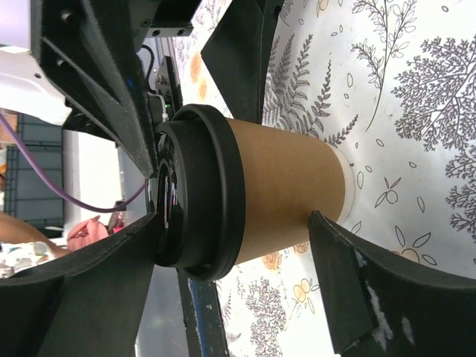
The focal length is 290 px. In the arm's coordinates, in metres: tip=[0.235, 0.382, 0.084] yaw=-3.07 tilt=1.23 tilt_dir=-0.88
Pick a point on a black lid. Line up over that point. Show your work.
Black lid: at (201, 185)
Where the gripper would land: (235, 219)
Error right in the image ≈ 0.020 m (as if seen from straight overhead; perspective puts the point's pixel left of the landing spot)
Error up in the image ≈ 0.018 m
Image right, in the arm's axes = (cos(yaw), sin(yaw)) = (cos(-3.07), sin(-3.07)) = (-0.997, -0.072)
Image up, in the arm's axes = (-sin(yaw), cos(yaw)) = (0.072, -0.997)
Move = error right * image right + error up * image up = 0.020 * (-0.997, -0.072) + 0.018 * (0.072, -0.997) = (-0.019, -0.019) m
New position = tip + move = (0.235, 0.382) + (-0.019, -0.019) = (0.216, 0.363) m
Distance to move = sqrt((-0.019)^2 + (-0.019)^2) = 0.027 m
Lined up already (within 0.02 m)? 0.027 >= 0.02, so no
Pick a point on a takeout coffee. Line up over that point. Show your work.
Takeout coffee: at (242, 184)
Where the gripper would land: (235, 219)
Error right in the image ≈ 0.026 m
Error up in the image ≈ 0.018 m
Image right, in the arm's axes = (cos(yaw), sin(yaw)) = (cos(-3.07), sin(-3.07)) = (-0.997, -0.072)
Image up, in the arm's axes = (-sin(yaw), cos(yaw)) = (0.072, -0.997)
Move = error right * image right + error up * image up = 0.026 * (-0.997, -0.072) + 0.018 * (0.072, -0.997) = (-0.025, -0.020) m
New position = tip + move = (0.235, 0.382) + (-0.025, -0.020) = (0.210, 0.362) m
Distance to move = sqrt((-0.025)^2 + (-0.020)^2) = 0.032 m
Lined up already (within 0.02 m)? 0.032 >= 0.02, so no
